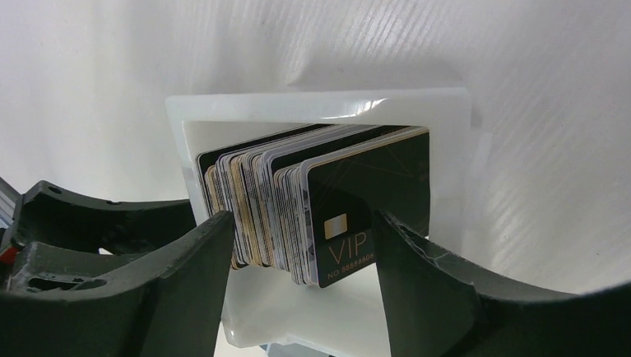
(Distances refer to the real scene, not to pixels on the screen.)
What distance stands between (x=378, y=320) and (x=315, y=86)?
0.15m

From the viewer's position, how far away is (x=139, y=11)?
0.24 m

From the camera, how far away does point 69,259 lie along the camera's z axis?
148 mm

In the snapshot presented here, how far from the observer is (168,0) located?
0.22m

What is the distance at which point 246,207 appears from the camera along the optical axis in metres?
0.15

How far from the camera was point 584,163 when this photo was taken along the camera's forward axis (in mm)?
153

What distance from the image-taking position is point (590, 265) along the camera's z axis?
6.61 inches

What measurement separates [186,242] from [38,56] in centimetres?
33.3

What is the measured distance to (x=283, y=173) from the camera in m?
0.13

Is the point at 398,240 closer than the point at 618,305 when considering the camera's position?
No

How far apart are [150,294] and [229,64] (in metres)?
0.18

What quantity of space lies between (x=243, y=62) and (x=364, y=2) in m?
0.08

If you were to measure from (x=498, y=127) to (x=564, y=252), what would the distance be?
68 millimetres

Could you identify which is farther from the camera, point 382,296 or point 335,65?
point 335,65

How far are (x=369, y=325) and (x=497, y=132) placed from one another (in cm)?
14.1

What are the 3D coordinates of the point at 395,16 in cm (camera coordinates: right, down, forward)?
(3.7, -7.5, 16.4)

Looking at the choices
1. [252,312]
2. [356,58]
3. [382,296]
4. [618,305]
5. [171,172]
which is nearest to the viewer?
[618,305]

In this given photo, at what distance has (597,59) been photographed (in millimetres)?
137

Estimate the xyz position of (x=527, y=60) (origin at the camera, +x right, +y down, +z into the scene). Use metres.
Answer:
(0.087, -0.049, 0.148)

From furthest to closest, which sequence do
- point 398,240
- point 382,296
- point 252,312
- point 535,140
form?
point 252,312 > point 535,140 > point 382,296 > point 398,240

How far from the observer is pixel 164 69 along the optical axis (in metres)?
0.25

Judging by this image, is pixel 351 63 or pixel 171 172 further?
pixel 171 172

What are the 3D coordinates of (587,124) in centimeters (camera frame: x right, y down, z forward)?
(11.1, -2.2, 14.7)
